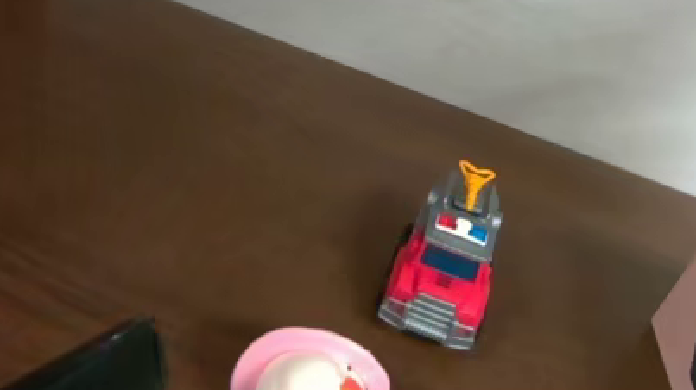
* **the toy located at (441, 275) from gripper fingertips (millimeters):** 221
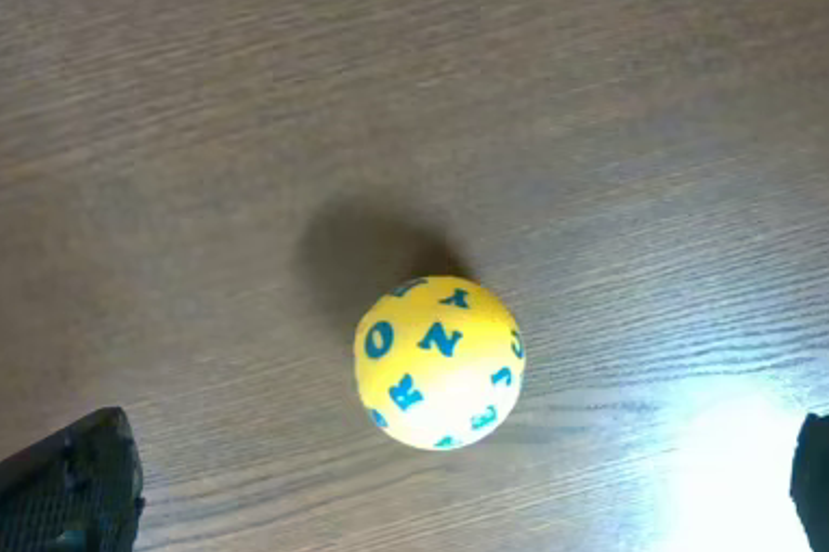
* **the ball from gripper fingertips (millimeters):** 153
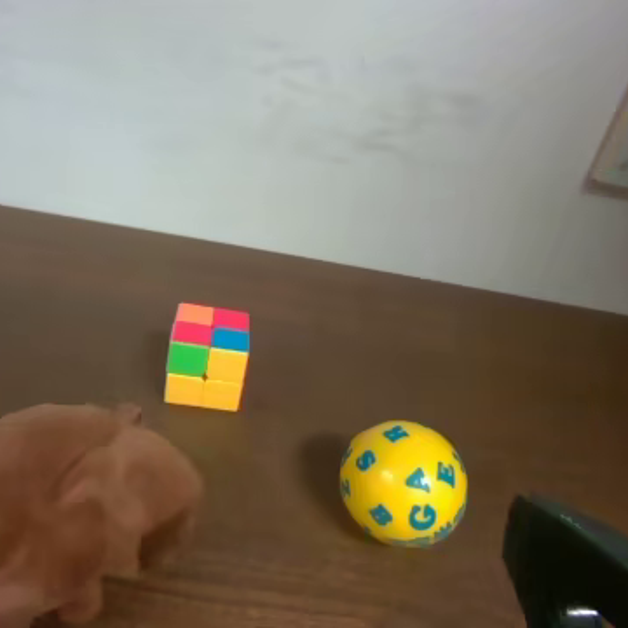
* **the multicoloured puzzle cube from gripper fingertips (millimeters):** 259
